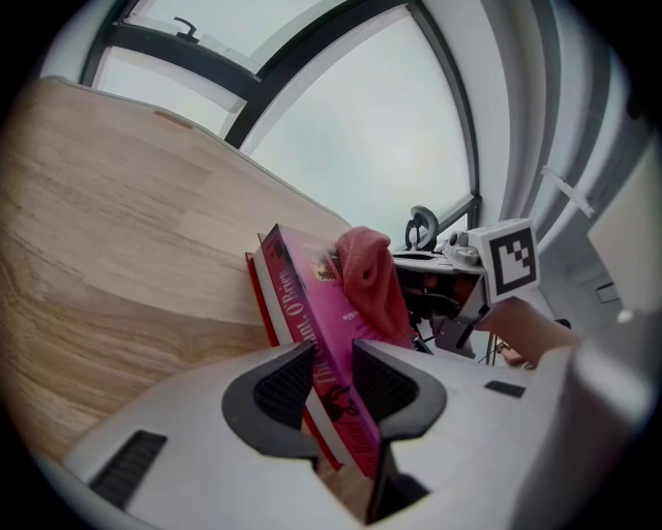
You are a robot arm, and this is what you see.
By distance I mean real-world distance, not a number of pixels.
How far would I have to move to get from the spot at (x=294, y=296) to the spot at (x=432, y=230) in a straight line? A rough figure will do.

51cm.

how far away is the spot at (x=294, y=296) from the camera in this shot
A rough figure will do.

12cm.

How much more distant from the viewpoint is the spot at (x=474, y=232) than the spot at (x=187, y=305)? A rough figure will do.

5cm.

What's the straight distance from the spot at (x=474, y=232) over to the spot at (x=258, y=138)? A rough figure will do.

87cm.

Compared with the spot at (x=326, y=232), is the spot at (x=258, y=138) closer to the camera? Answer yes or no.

No.

